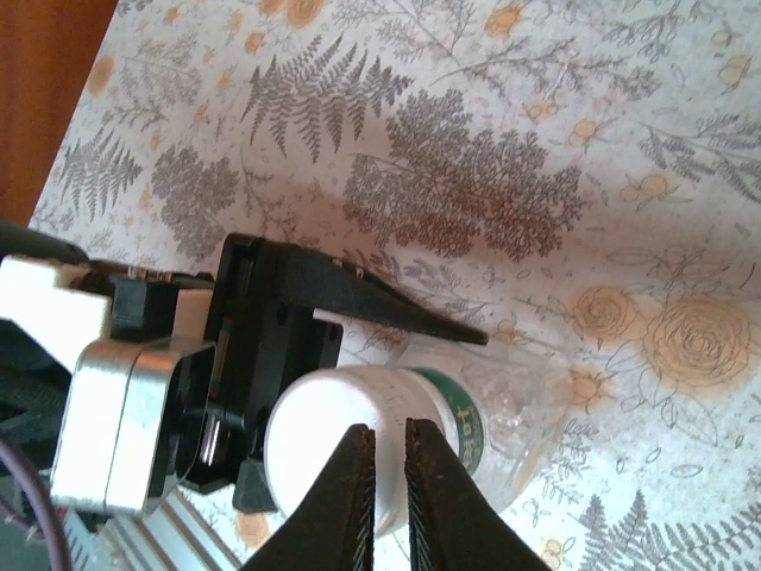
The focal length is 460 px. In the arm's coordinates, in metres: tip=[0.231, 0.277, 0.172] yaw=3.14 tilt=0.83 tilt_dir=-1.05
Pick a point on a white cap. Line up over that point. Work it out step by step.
White cap: at (321, 435)
Where the gripper would land: (394, 444)
Offset right in the picture ~ -0.018 m
Offset up in the picture ~ 0.002 m
Picture right, in the arm's axes = (cos(yaw), sin(yaw)) = (cos(3.14), sin(3.14)) = (-1.000, 0.002)
Picture up, in the arm's axes = (-sin(yaw), cos(yaw)) = (-0.002, -1.000)
Move = offset right * picture right + offset up * picture up = -0.018 * (-1.000, 0.002) + 0.002 * (-0.002, -1.000) = (0.018, -0.002) m
Target = tip + move = (0.231, 0.277) + (0.018, -0.002) = (0.249, 0.275) m
Distance to move = sqrt(0.018**2 + (-0.002)**2) = 0.018 m
Lined up already (within 0.02 m)? 0.018 < 0.02, so yes
